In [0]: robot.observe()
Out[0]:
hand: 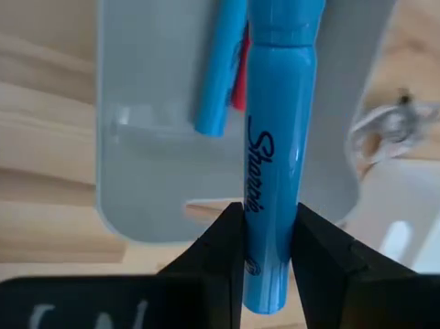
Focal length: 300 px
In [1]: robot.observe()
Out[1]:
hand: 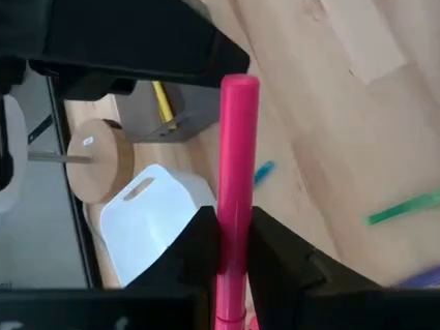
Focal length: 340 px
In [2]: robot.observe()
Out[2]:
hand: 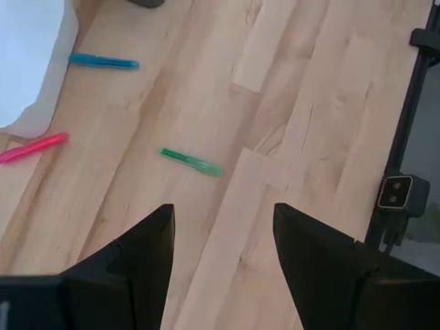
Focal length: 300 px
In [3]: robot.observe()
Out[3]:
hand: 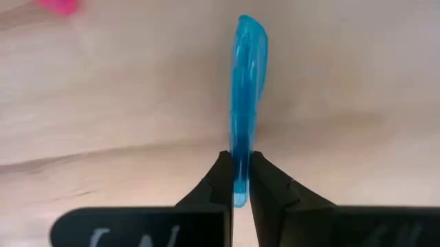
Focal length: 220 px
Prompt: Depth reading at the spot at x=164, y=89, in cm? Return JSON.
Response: {"estimate_cm": 11.0}

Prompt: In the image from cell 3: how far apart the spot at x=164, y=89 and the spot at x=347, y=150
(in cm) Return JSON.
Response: {"estimate_cm": 9.9}

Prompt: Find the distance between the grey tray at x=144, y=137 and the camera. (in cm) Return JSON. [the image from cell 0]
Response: {"estimate_cm": 19.0}

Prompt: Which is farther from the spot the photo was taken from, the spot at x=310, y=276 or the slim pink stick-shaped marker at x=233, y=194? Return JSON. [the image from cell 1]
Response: {"estimate": "slim pink stick-shaped marker at x=233, y=194"}

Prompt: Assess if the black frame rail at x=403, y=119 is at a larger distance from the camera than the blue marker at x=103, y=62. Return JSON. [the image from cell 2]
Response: {"estimate": true}

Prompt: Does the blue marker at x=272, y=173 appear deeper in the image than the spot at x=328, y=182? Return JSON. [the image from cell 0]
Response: {"estimate": false}

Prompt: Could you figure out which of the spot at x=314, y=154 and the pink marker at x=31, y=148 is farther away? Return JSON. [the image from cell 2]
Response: {"estimate": "spot at x=314, y=154"}

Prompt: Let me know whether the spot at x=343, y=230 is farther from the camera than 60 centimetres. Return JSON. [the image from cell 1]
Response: {"estimate": false}

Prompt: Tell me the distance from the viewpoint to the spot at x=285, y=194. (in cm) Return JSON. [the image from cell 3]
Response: {"estimate_cm": 6.5}

